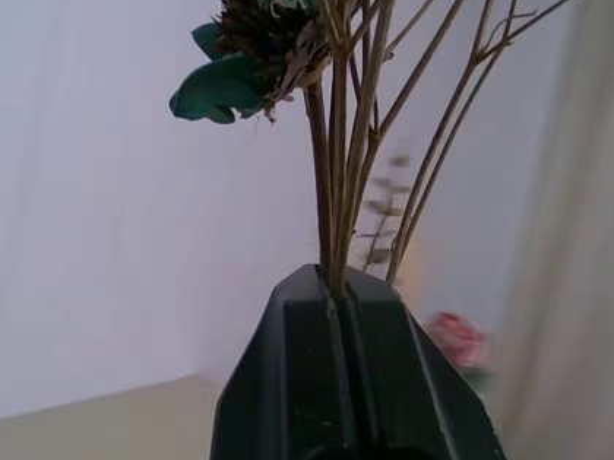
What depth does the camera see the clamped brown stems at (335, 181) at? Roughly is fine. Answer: Around 9 cm.
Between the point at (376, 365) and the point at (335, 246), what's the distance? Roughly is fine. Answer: Around 3 cm.
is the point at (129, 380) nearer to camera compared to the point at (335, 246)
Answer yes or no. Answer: No.
